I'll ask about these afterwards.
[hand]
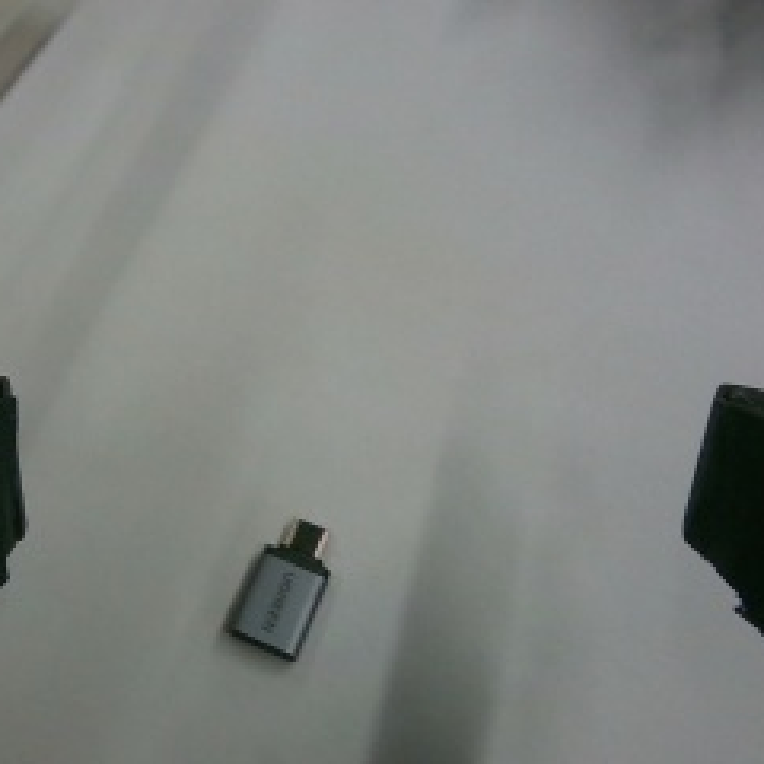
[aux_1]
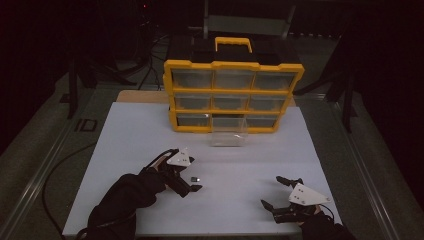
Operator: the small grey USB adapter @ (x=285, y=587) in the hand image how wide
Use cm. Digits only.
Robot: 1.5
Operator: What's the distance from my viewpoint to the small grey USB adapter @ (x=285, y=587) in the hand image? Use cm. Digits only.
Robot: 13.5
